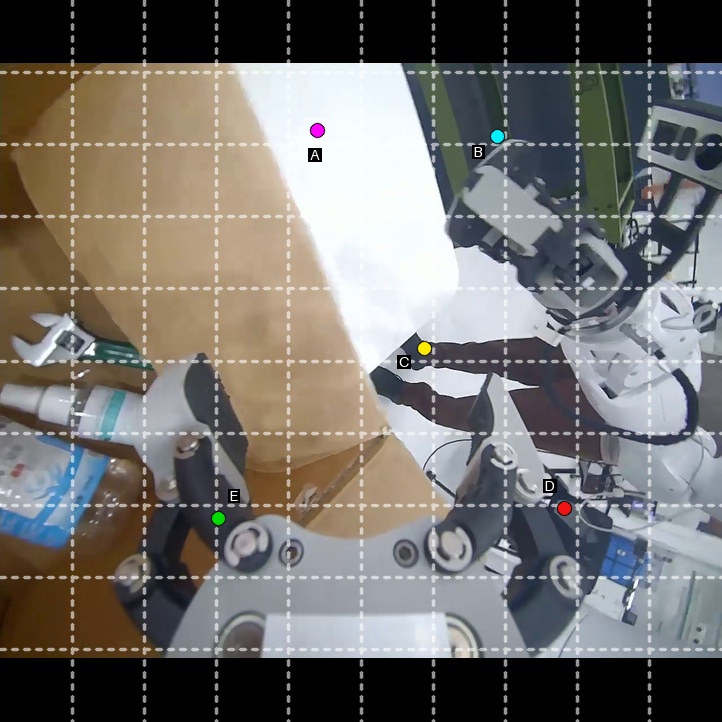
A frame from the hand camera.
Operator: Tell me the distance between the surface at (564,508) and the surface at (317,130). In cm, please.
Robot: 208 centimeters.
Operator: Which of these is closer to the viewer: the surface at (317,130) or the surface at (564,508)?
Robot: The surface at (317,130).
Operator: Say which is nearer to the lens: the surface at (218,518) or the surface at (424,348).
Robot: The surface at (218,518).
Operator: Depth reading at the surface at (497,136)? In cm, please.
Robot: 85 centimeters.
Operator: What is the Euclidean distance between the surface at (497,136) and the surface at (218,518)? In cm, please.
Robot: 125 centimeters.
